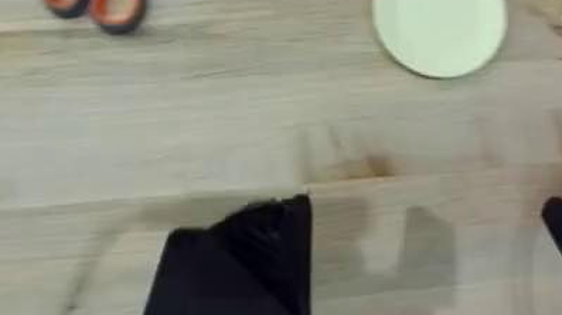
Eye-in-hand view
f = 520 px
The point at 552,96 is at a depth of 17 in.
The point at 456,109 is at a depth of 17 in.
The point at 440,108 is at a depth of 17 in.
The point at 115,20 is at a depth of 16 in.
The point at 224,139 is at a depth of 16 in.
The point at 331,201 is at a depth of 16 in.
